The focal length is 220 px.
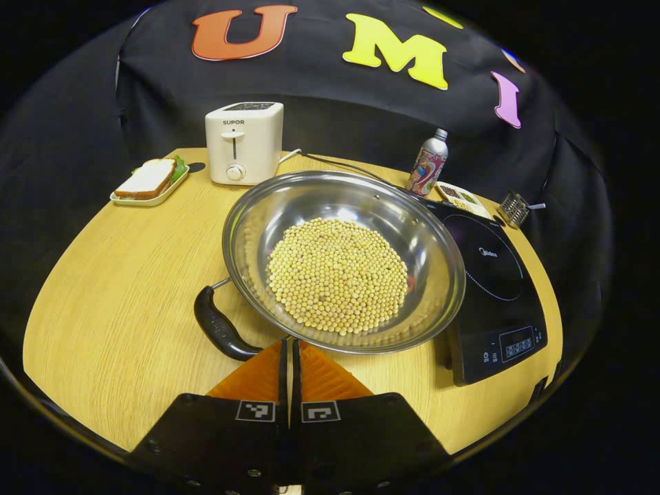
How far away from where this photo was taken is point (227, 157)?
0.308 metres

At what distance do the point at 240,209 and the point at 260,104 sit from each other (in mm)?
324

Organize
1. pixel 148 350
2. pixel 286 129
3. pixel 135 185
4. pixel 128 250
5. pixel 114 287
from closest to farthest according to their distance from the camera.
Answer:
pixel 148 350
pixel 114 287
pixel 128 250
pixel 135 185
pixel 286 129

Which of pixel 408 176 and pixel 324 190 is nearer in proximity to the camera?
pixel 324 190

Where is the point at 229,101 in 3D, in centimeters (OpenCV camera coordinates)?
(-26.4, -48.6, 45.1)

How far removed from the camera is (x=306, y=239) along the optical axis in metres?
0.280

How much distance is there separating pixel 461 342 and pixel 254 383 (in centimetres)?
20.4

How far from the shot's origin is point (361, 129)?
0.582 m

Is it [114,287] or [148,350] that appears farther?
[114,287]

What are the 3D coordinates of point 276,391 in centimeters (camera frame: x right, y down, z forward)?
(-2.2, 7.6, 8.0)

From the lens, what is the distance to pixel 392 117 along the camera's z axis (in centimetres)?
55.0

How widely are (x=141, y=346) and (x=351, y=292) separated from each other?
24.0cm

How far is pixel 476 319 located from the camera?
0.684 ft

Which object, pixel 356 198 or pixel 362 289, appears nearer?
pixel 362 289

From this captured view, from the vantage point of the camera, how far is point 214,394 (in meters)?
0.069

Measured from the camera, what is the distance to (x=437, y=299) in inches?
8.45

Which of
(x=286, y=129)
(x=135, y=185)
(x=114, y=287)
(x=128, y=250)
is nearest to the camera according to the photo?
(x=114, y=287)

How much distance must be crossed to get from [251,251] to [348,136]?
555mm

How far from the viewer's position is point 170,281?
204 millimetres

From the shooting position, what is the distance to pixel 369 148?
628 mm

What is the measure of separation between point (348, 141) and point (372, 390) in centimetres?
68.4

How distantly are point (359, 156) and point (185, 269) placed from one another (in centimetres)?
62.2

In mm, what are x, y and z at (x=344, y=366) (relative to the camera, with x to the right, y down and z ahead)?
(18, 130, 184)
